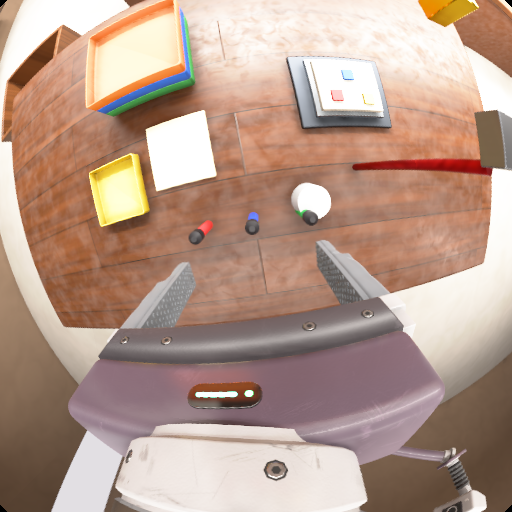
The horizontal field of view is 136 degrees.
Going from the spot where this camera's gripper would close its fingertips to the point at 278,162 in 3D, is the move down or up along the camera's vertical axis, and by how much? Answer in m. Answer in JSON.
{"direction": "up", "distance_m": 0.199}

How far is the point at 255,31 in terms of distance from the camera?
0.972 feet

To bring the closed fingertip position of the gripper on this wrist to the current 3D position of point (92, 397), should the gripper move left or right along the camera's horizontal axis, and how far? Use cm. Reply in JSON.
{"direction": "left", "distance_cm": 4.8}

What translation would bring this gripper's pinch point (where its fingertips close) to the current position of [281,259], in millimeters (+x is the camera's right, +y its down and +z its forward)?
(60, 1, 300)

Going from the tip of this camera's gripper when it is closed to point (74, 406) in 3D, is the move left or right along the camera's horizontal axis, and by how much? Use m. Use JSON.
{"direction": "left", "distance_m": 0.054}

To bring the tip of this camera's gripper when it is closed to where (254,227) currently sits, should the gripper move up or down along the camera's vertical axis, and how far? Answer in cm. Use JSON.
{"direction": "up", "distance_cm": 5.3}

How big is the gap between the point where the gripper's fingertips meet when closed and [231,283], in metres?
0.332

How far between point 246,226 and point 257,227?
18mm

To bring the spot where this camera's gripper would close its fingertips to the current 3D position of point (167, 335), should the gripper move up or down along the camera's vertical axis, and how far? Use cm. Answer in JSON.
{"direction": "down", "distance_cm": 2.2}

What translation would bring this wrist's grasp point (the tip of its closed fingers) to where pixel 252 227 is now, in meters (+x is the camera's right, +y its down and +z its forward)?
(-0.003, -0.053, 0.158)

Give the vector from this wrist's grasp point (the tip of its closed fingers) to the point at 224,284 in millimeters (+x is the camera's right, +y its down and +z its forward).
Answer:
(-73, 61, 323)

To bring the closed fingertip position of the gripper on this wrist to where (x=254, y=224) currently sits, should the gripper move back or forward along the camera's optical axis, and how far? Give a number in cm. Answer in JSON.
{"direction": "forward", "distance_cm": 16.0}

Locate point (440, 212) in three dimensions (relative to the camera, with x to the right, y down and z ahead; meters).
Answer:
(0.513, -0.121, 0.434)

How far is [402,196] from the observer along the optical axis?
427mm

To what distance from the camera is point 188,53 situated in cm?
29.2

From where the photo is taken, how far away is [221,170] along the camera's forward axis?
1.373ft

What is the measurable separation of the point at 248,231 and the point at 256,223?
1.9 cm

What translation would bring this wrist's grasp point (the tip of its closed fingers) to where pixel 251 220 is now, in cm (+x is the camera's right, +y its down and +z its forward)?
(-0.5, -6.6, 16.6)

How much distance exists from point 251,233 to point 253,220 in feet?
0.072

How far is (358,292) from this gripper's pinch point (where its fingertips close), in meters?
0.104
